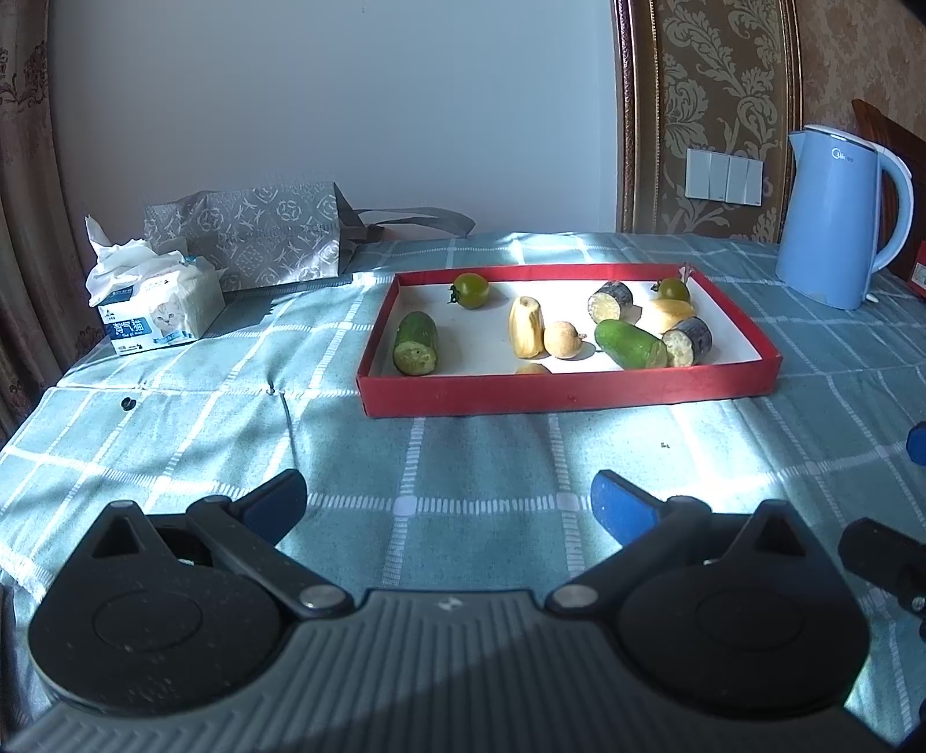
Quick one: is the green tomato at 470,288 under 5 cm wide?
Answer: Yes.
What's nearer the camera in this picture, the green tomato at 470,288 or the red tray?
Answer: The red tray.
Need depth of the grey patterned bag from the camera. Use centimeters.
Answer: 48.9 cm.
